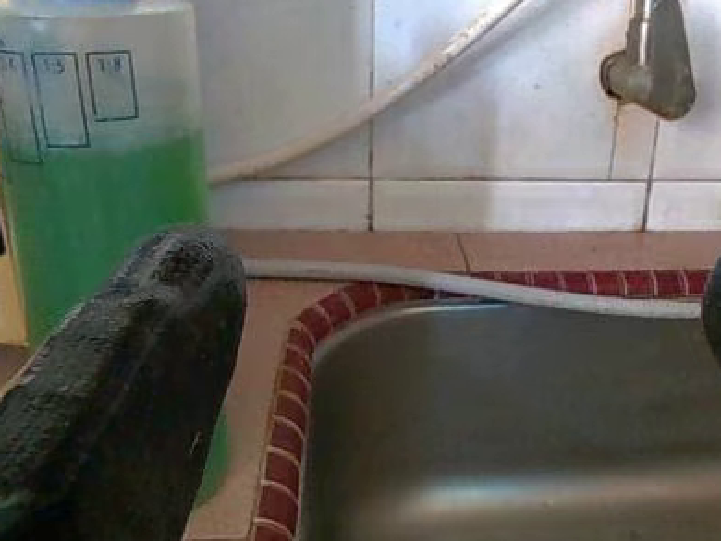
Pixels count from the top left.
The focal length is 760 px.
What's the depth to the bottle at (89, 144)? (Unit: centimetres) Use a full sentence.
Answer:
In this image, the depth of the bottle at (89, 144) is roughly 20.5 cm.
Estimate the distance from the camera to point (215, 259). (Unit: centimetres) Tell me briefly.
Answer:
Point (215, 259) sits 9.5 cm from the camera.
Report the depth value at point (128, 8). (Unit: centimetres) Tell me briefly.
Answer:
Along the camera's viewing axis, point (128, 8) is 20.4 cm out.
Kindly provide the distance between the bottle at (89, 144) and point (215, 259). (Unit: centimetres) Use a full sentence.
Answer:
The real-world distance between the bottle at (89, 144) and point (215, 259) is approximately 12.7 cm.
How far does the camera sit from point (411, 320)? (Unit: centimetres) Tell me briefly.
Answer:
Along the camera's viewing axis, point (411, 320) is 42.1 cm out.
How big is the depth gap between point (603, 167) and point (47, 420)? (Unit: centimetres) Use a full sentence.
Answer:
Seen from the camera, point (603, 167) lies further off than point (47, 420) by about 41.7 cm.
Find the depth of point (642, 222). (Unit: centimetres) Tell me briefly.
Answer:
The picture puts point (642, 222) at a depth of 49.8 cm.
